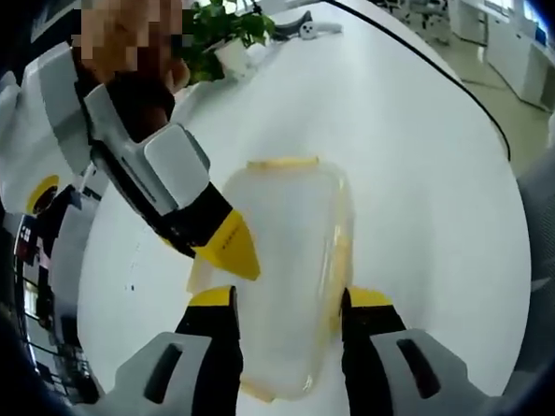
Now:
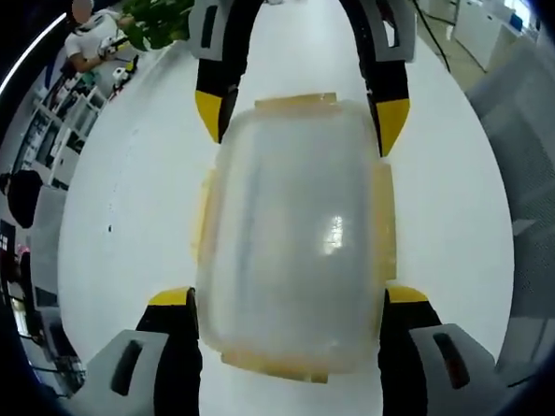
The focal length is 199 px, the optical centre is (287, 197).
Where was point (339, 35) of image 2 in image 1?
[380, 94]
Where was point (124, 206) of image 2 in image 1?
[146, 273]
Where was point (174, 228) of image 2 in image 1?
hidden
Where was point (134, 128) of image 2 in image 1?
hidden
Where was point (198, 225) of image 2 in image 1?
hidden
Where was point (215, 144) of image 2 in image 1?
hidden
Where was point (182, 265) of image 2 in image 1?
hidden
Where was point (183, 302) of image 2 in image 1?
on the gripper
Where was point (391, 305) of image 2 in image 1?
on the gripper
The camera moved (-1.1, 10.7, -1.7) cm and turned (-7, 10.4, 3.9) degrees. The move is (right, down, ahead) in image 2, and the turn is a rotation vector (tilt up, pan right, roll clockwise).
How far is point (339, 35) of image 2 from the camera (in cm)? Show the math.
Match in image 1: (380, 94)
Lens distortion: too large to triangulate
Depth ≈ 27.2 cm
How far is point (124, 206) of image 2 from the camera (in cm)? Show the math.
Match in image 1: (146, 273)
Lens distortion: too large to triangulate
Depth ≈ 24.8 cm
